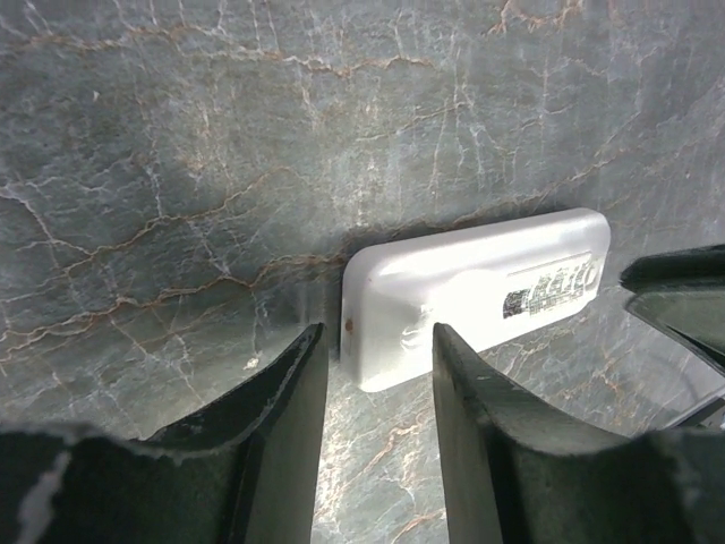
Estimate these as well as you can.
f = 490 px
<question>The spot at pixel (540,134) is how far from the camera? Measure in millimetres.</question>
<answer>187 millimetres</answer>
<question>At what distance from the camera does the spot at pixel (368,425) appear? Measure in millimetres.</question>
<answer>190 millimetres</answer>
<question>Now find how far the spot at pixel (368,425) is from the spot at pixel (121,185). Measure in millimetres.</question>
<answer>125 millimetres</answer>
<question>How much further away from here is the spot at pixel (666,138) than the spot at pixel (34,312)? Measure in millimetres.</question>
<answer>134 millimetres</answer>
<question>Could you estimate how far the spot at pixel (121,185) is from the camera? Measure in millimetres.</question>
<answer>111 millimetres</answer>
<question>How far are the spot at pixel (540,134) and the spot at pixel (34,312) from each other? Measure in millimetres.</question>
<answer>173 millimetres</answer>
